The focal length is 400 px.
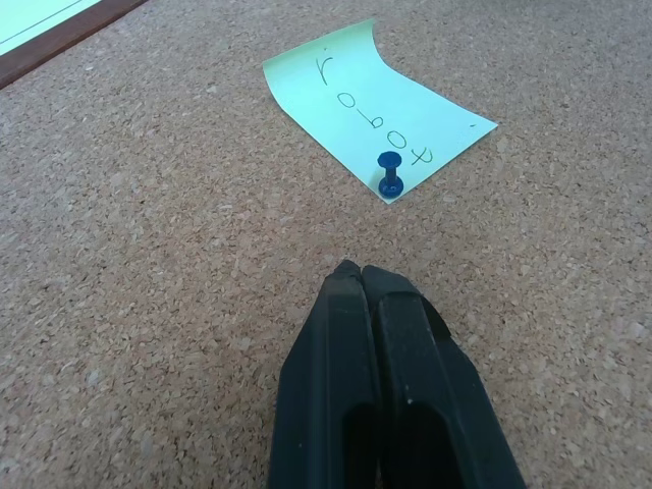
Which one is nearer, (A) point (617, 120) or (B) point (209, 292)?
(B) point (209, 292)

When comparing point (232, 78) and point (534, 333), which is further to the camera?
point (232, 78)

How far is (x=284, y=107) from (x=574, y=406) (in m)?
0.130

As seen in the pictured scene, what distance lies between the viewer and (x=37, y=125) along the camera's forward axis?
0.149 meters

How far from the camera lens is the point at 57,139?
145mm

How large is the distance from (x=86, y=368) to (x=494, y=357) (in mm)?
99

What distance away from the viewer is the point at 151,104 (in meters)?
0.155

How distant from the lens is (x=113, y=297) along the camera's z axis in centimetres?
10.7

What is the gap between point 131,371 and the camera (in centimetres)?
9.6

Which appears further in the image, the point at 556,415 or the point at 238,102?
the point at 238,102

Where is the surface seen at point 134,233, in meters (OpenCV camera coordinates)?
(-0.057, -0.004, 0.119)

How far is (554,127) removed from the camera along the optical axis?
0.465ft

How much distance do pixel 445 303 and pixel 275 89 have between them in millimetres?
107

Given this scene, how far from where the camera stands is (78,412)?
0.299 ft

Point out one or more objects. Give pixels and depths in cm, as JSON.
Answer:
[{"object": "dark blue pushpin", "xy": [388, 174], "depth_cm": 12.3}, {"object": "green note", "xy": [375, 121], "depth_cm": 14.5}]

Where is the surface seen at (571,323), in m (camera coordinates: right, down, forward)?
(0.062, 0.019, 0.100)

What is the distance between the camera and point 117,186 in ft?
0.428

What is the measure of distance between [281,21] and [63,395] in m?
0.177
